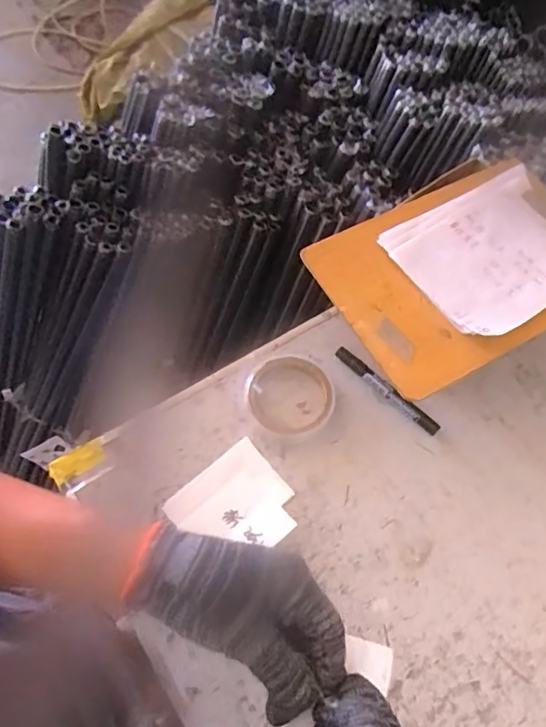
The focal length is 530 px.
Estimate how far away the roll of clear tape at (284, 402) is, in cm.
56.9
